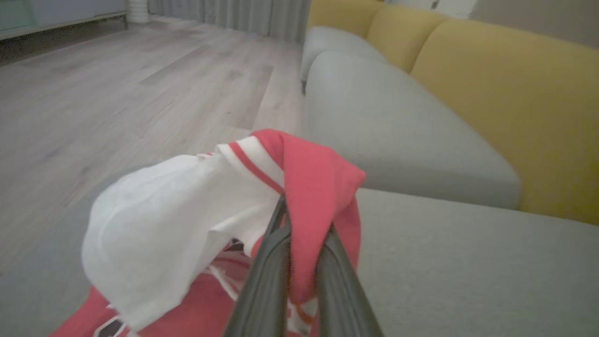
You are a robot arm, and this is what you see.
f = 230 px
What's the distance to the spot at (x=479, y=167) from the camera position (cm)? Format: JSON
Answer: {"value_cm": 58.6}
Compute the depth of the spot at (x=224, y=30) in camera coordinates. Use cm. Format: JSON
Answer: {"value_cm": 290.4}
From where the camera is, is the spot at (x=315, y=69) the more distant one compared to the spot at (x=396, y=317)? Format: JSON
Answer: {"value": true}
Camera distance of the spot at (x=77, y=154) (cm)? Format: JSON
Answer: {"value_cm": 81.9}
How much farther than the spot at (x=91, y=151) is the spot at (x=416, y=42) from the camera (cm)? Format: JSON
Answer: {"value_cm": 53.0}
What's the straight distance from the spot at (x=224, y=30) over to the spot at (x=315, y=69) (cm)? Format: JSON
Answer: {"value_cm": 239.2}
